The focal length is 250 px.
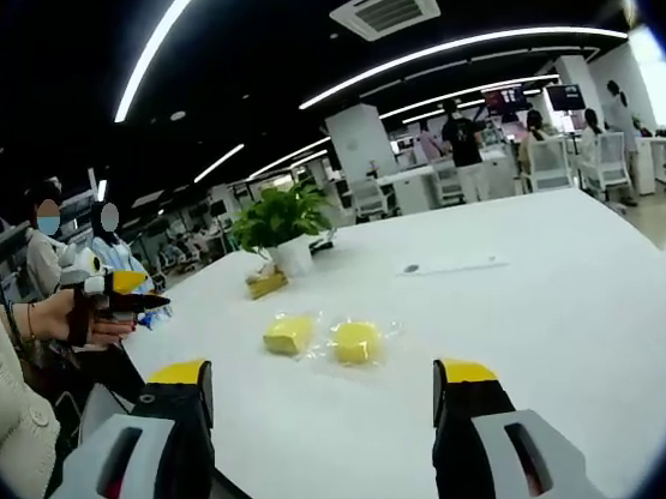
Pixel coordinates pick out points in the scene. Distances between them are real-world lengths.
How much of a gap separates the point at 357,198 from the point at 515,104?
107.56 inches

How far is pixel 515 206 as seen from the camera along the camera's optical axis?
0.771 m

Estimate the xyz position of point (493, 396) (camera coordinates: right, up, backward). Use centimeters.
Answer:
(5.8, -5.1, -6.5)

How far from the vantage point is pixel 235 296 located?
90.1 cm

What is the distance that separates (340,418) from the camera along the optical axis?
28.3 centimetres

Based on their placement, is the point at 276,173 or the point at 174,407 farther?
the point at 276,173

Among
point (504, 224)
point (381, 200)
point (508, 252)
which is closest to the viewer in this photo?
point (508, 252)

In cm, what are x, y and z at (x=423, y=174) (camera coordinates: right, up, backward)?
(115.6, 95.8, -301.1)

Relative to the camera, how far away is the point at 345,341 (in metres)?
0.391

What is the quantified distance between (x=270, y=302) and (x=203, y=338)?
0.234m

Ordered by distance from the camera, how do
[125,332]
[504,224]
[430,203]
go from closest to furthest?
[125,332] < [504,224] < [430,203]

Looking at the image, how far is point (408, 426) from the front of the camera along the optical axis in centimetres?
23.6

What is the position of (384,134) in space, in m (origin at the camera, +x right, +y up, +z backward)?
(1.190, 2.601, -5.278)

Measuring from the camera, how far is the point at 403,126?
5.306 m

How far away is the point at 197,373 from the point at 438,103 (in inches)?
252.68

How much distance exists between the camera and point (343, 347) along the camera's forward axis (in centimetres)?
38.2

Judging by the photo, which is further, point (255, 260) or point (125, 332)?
point (255, 260)

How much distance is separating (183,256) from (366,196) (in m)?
4.169

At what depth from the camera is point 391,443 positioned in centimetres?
22.1

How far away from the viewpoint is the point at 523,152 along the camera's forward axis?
6.351ft

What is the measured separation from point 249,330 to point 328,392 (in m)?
0.343

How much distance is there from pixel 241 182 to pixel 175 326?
5.107 metres

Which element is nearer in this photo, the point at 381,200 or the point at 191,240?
the point at 381,200
